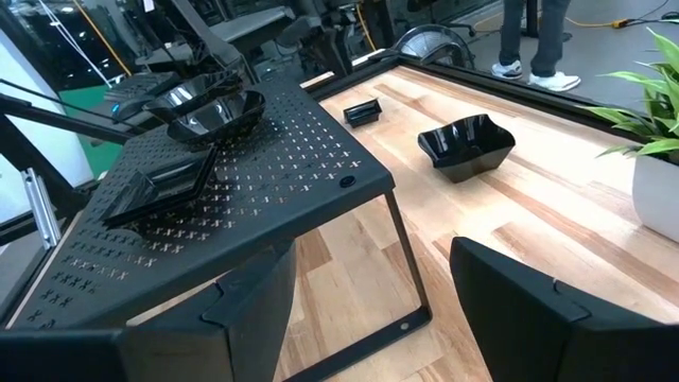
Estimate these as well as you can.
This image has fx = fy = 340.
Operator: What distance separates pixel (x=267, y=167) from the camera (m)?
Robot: 0.237 m
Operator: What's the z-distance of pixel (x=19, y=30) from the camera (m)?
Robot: 2.790 m
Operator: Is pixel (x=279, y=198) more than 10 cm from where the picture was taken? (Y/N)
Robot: Y
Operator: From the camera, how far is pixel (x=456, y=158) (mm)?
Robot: 400 mm
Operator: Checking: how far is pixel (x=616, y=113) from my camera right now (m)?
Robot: 0.233 m
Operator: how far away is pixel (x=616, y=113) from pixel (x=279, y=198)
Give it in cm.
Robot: 23.3 cm
